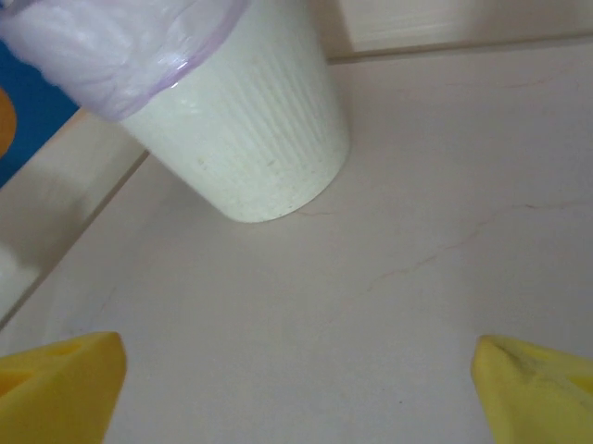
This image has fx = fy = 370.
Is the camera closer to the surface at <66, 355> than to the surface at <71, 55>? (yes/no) Yes
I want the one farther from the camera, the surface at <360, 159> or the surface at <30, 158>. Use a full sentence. Comparing the surface at <30, 158> and the surface at <360, 159>, the more distant object is the surface at <30, 158>.
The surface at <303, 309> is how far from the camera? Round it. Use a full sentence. The distance from the camera to the surface at <303, 309> is 37 centimetres.
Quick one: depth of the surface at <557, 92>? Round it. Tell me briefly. The depth at the surface at <557, 92> is 38 centimetres.
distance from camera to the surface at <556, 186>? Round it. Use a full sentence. From the viewpoint of this photo, the surface at <556, 186> is 32 centimetres away.
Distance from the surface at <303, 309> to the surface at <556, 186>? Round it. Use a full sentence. The surface at <556, 186> and the surface at <303, 309> sit about 26 centimetres from each other.
